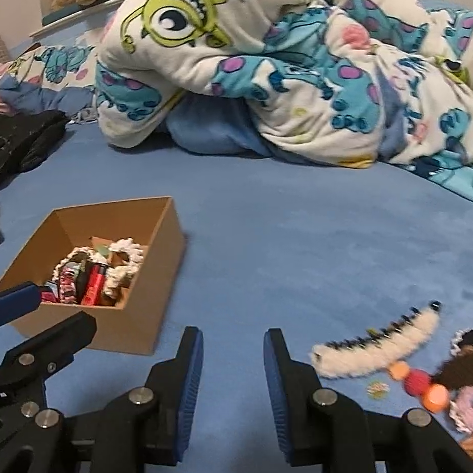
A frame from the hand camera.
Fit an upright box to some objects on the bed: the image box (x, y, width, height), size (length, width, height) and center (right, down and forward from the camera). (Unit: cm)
- red pom-pom: [403, 369, 28, 28], [2.3, 2.0, 1.7], [16.2, 13.1, 22.5] cm

